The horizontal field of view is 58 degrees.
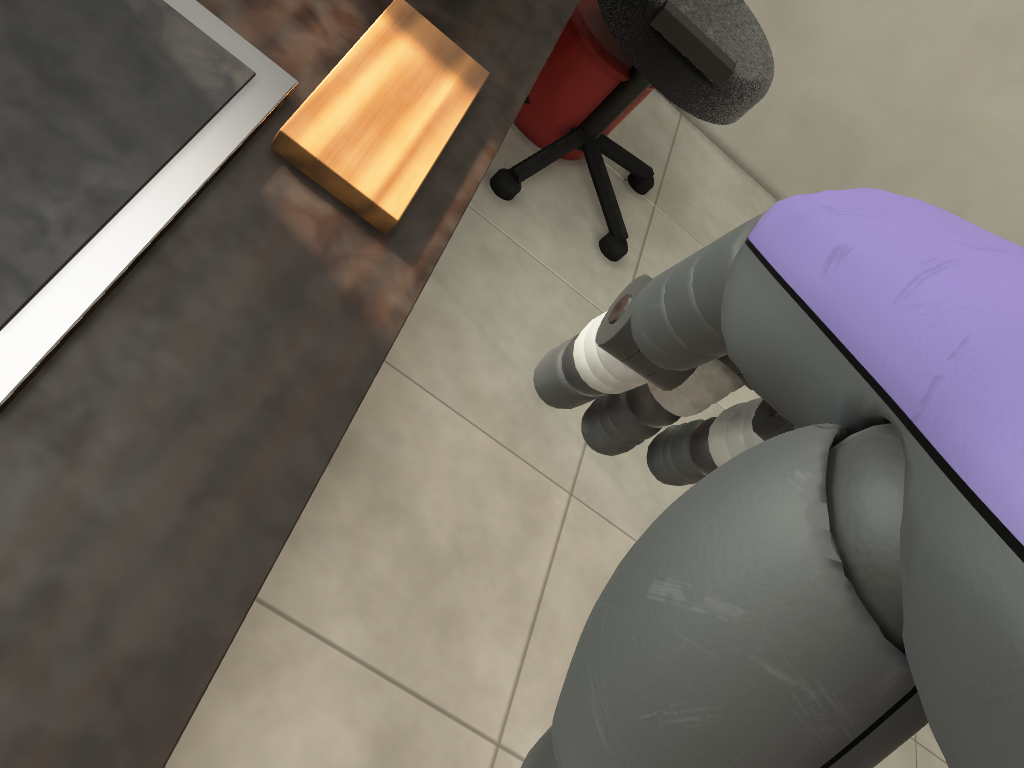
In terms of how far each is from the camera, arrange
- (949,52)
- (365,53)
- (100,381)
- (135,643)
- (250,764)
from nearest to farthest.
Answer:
(135,643) < (100,381) < (365,53) < (250,764) < (949,52)

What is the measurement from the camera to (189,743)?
54.72 inches

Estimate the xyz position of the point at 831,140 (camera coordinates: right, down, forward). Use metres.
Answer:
(1.122, -0.855, 3.256)

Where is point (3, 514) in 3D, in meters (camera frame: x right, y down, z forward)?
(-0.307, 0.079, 0.559)

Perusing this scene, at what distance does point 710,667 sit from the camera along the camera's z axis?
8.2 centimetres

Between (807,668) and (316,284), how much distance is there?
0.743 metres

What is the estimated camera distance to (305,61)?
0.913m

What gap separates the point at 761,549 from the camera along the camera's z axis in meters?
0.080

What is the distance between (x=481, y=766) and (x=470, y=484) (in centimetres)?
55.6

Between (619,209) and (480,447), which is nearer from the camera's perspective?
(480,447)

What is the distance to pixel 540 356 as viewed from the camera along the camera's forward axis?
2.268 metres

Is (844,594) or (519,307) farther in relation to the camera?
(519,307)

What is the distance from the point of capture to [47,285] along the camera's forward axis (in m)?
0.620

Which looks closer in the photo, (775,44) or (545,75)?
(545,75)

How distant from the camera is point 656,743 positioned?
8.6cm

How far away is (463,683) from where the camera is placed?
1.715 metres

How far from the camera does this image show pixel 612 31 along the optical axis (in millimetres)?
2218

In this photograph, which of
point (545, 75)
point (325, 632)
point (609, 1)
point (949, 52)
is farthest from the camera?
point (949, 52)

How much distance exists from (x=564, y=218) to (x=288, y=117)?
5.862ft

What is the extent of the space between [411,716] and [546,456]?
696 millimetres

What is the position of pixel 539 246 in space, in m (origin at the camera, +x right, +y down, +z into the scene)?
(0.073, -0.367, 2.472)

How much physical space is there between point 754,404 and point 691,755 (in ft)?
0.377

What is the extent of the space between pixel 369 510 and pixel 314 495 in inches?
4.49
